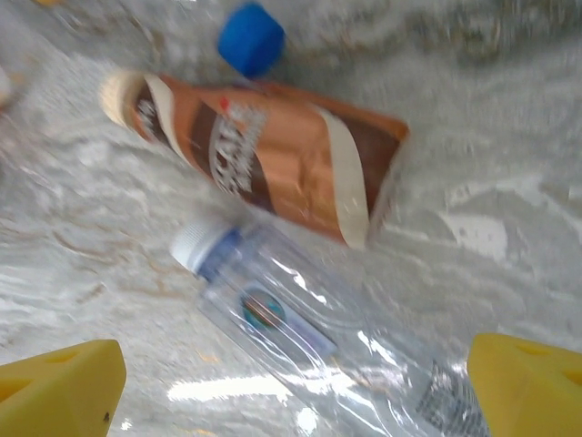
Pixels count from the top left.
(1) Is the blue cap @ 250,41 past the 5.6 cm mark from the gripper's fingertips when measured in a straight line? Return a boolean.
Solution: True
(2) moving the gripper 4 cm forward: do the fingertips end up past the brown bottle @ 283,167? Return a boolean.
Solution: False
(3) As the frame is displayed, does the blue cap @ 250,41 sit down or up from the brown bottle @ 283,167?
Solution: Up
